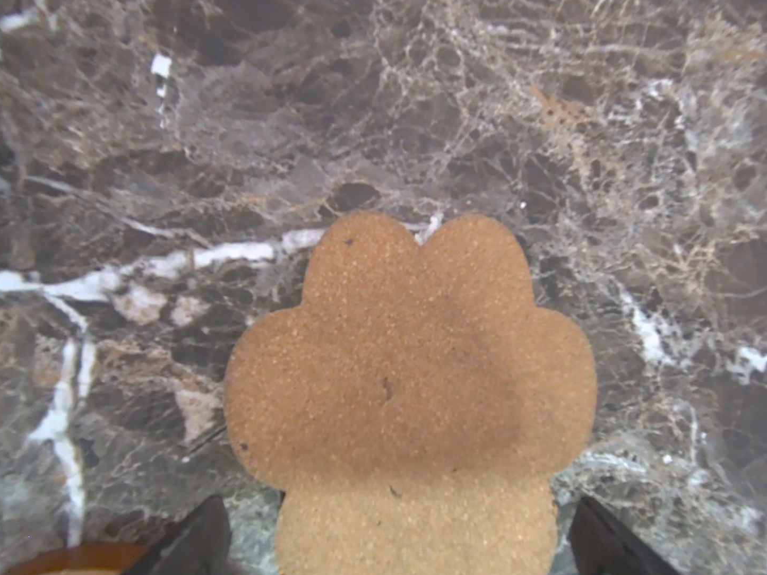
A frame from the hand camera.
The forward offset of the tan paw coaster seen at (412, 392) from the gripper's fingertips along the approach axis is 2.9 cm.
In tool coordinates, the vertical delta from the gripper's pointing axis to the tan paw coaster is 1.6 cm up.
Relative to the jaws, the side-to-side position of the tan paw coaster is 0.6 cm to the right.
